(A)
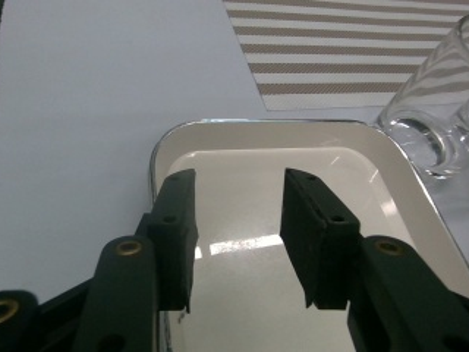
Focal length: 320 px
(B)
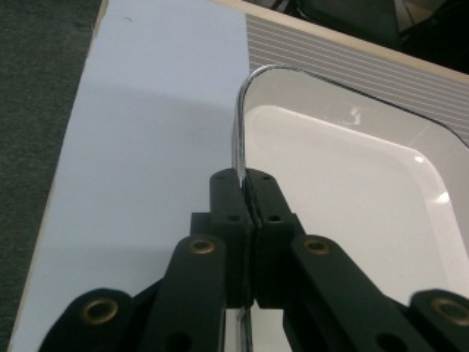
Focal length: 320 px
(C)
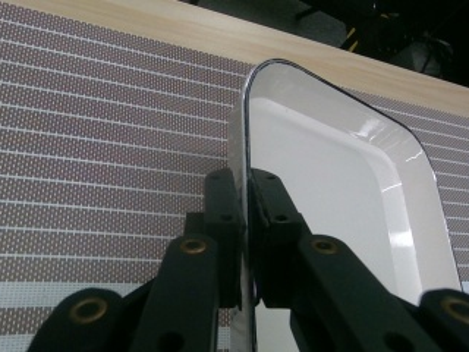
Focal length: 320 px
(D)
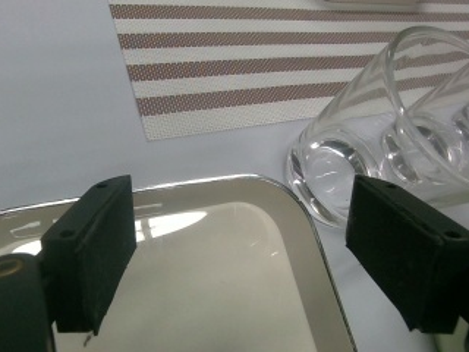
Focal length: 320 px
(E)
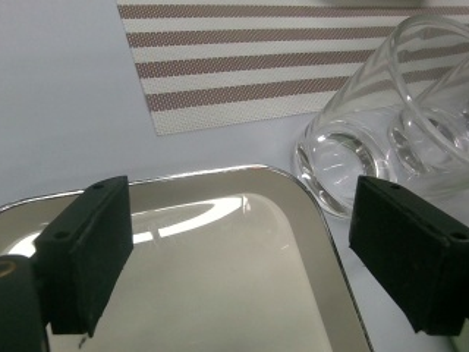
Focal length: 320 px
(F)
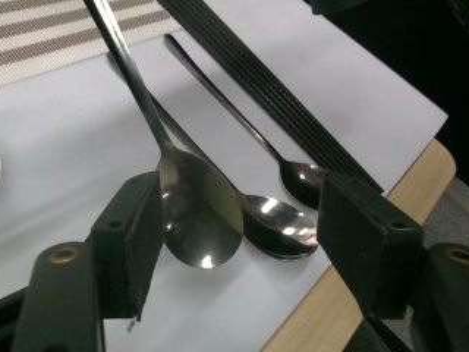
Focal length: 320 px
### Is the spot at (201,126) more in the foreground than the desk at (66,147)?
no

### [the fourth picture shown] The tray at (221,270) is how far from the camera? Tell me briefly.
0.152m from the camera.

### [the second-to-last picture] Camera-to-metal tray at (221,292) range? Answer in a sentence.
It's about 0.148m away.

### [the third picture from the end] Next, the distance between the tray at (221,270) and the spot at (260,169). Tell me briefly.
Approximately 0.062m.

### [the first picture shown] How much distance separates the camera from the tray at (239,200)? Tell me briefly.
Somewhere near 0.185m.

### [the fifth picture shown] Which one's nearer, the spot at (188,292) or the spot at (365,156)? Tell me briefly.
Should be the spot at (188,292).

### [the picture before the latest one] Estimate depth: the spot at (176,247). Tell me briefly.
Close to 0.148m.

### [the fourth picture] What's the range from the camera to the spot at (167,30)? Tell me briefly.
About 0.196m from the camera.

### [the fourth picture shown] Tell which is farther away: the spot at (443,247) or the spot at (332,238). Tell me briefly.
the spot at (332,238)

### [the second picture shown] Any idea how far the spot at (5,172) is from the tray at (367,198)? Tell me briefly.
About 0.933m.

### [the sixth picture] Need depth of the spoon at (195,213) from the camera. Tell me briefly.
Close to 0.127m.

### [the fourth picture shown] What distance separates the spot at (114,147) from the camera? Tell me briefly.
0.156m, roughly.

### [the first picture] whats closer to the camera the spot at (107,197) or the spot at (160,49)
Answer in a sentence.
It looks like the spot at (107,197) is nearer.

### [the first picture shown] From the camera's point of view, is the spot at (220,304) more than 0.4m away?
no

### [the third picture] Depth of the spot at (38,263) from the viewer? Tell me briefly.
About 0.146m.

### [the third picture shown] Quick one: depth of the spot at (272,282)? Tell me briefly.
Roughly 0.082m from the viewpoint.

